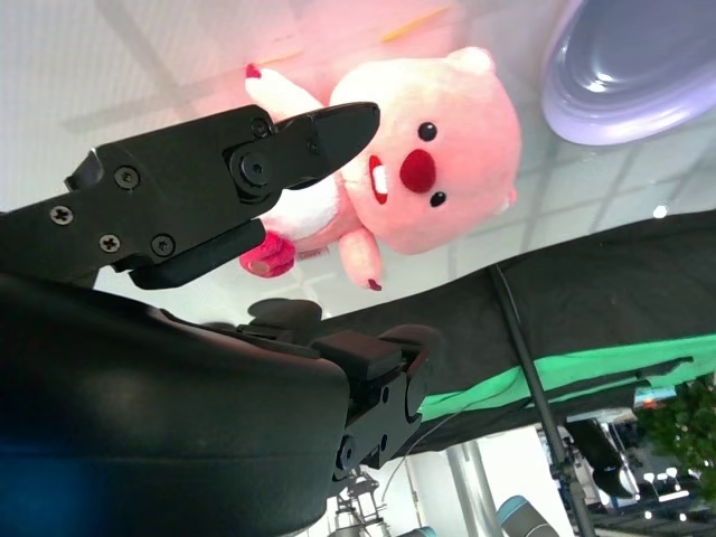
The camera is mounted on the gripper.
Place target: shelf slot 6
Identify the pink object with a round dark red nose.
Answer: It is a plush toy animal.
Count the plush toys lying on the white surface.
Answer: One plush toy.
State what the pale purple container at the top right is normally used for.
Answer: It is normally used for holding things.
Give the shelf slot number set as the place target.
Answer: Slot 6.
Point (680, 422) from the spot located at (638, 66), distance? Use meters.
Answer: 4.039 m
